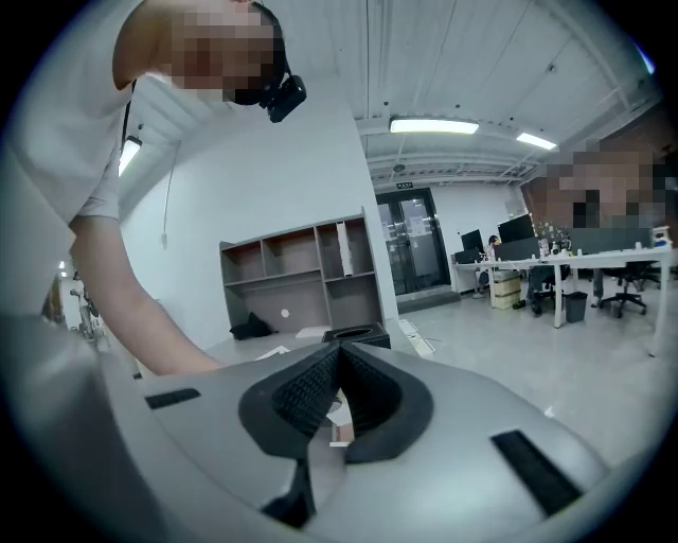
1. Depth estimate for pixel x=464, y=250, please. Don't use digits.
two hundred seventy-eight centimetres
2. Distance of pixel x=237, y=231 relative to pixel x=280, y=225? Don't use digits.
thirty-four centimetres
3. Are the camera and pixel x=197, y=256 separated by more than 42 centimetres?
yes
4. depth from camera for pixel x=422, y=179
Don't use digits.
three hundred nine centimetres
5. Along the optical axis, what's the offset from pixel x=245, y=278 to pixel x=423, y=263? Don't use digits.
two hundred fifty-five centimetres
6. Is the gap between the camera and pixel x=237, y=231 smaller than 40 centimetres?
no
